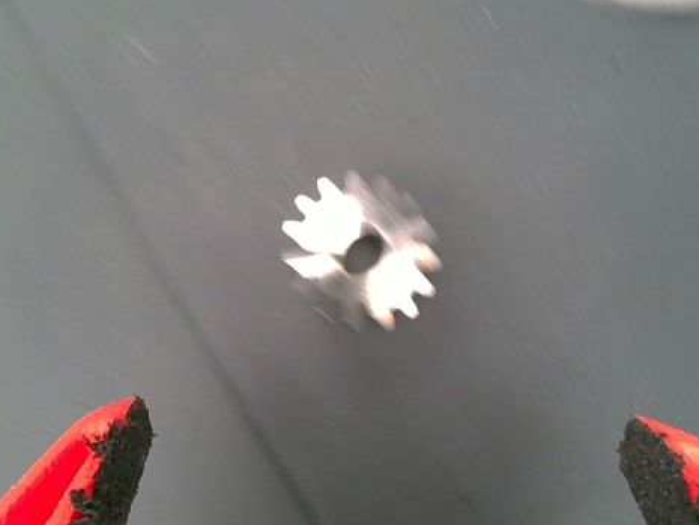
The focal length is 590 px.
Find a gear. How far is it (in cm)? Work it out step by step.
Location: (364, 238)
Edge pixels: (297, 196), (428, 297)
Apparent span = sqrt((428 - 297)^2 + (297 - 196)^2) = 165 px
Physical span: about 5.3 cm
Distance = focal length * physical span / apparent span = 590 * 5.3 / 165 = 19.0 cm
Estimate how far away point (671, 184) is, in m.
0.191
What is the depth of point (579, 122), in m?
0.188
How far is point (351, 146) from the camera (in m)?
0.184
